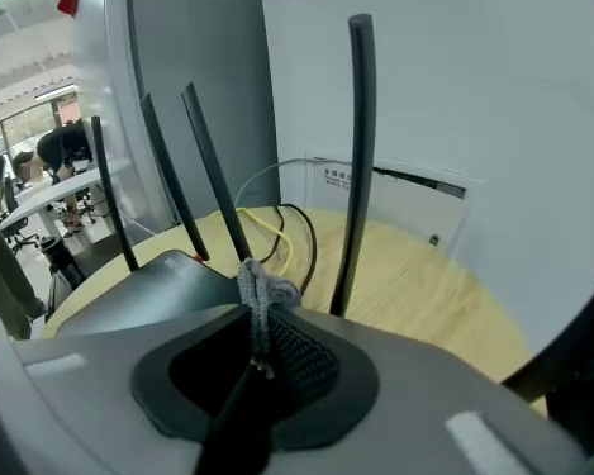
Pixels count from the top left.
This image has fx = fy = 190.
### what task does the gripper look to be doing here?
It seems to be holding or moving a bunched piece of grey fabric near a dark device with antennas.

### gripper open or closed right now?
It looks closed on the bit of grey fabric.

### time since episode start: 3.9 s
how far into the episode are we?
We're 3.9 s into the episode.

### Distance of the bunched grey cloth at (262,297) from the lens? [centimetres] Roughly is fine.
11 cm

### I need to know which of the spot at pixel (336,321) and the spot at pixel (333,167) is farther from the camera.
The spot at pixel (333,167)

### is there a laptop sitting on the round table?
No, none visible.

